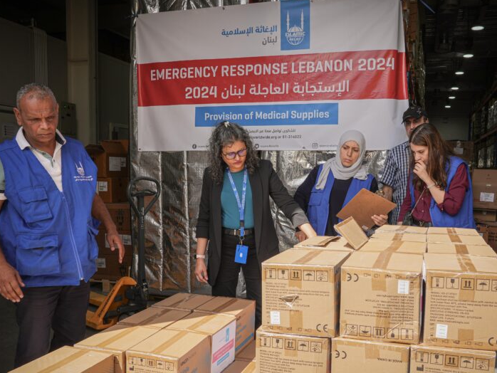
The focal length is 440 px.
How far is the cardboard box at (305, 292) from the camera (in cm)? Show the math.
Opposite edges: (305, 247), (305, 335)
Real span ≈ 26.8 cm
Apparent span = 335 - 247 = 88 px
Depth = focal length * real span / apparent span = 440 * 26.8 / 88 = 134.0 cm
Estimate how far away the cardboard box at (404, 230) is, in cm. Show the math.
Opposite edges: (376, 229), (427, 229)
Real span ≈ 23.8 cm
Apparent span = 427 - 376 = 51 px
Depth = focal length * real span / apparent span = 440 * 23.8 / 51 = 205.3 cm
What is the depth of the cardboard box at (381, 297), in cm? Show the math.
Opposite edges: (382, 251), (382, 341)
Real span ≈ 25.8 cm
Apparent span = 341 - 251 = 90 px
Depth = focal length * real span / apparent span = 440 * 25.8 / 90 = 126.1 cm
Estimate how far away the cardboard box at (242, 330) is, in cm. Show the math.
Opposite edges: (212, 297), (253, 339)
Real span ≈ 26.2 cm
Apparent span = sqrt((253 - 212)^2 + (339 - 297)^2) = 59 px
Depth = focal length * real span / apparent span = 440 * 26.2 / 59 = 195.4 cm
